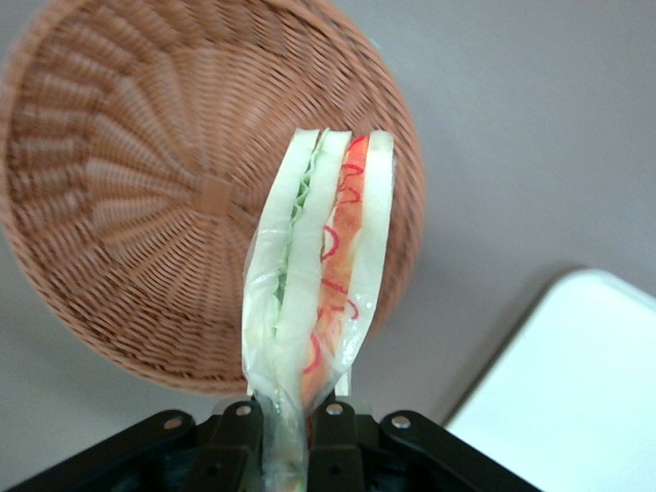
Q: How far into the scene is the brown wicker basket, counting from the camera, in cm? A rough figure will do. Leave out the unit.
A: 30
